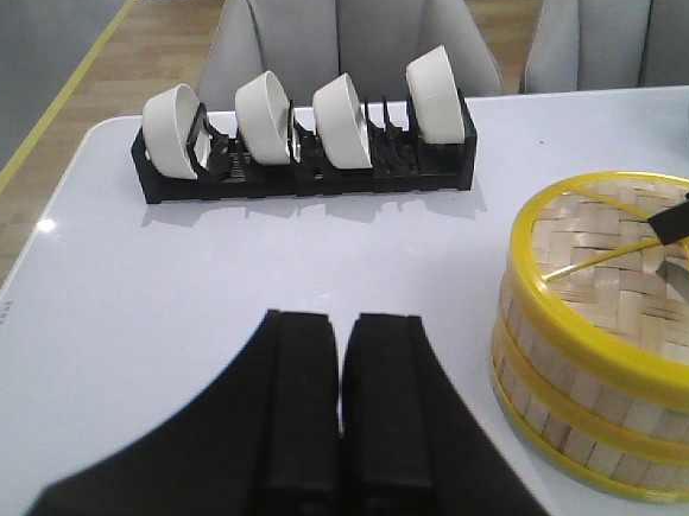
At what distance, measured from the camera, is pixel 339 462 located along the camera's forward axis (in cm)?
8.0

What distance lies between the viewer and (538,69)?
0.919m

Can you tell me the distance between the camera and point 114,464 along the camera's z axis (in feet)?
0.227

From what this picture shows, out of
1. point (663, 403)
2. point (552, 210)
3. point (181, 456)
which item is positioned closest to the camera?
point (181, 456)

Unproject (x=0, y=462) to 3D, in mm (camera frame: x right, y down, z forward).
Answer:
(-274, 162, 477)

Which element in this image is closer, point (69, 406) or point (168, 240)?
point (69, 406)

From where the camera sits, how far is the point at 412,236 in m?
0.654

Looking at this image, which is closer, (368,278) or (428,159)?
(368,278)

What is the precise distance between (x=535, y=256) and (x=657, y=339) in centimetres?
9.5

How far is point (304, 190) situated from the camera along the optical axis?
27.78 inches

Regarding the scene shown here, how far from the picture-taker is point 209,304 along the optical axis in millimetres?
590

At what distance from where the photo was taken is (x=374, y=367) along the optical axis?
0.321ft

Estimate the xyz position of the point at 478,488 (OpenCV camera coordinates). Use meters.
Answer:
(0.016, 0.028, 0.073)

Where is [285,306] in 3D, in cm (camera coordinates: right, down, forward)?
(-5.9, 4.8, 58.5)

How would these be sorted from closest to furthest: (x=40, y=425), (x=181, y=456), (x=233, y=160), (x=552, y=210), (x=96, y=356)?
1. (x=181, y=456)
2. (x=552, y=210)
3. (x=40, y=425)
4. (x=96, y=356)
5. (x=233, y=160)

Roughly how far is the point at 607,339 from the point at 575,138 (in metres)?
0.492

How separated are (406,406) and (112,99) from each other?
2811 mm

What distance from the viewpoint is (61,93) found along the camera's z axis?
8.556ft

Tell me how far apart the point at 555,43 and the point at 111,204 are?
71.9cm

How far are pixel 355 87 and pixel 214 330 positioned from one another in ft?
1.898

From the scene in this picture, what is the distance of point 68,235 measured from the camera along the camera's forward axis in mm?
676

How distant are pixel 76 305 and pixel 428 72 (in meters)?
0.448
